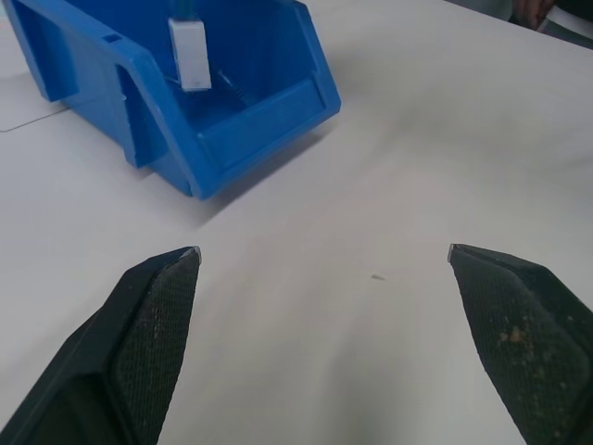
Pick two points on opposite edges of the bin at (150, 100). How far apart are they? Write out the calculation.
Physical size ≈ 19.2 cm
Edge pixels: (48, 100), (340, 100)
Size in pixels = 340 - 48 = 292 px
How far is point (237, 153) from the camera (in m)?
0.195
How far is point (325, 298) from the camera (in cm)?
18.1
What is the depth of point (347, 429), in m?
0.139
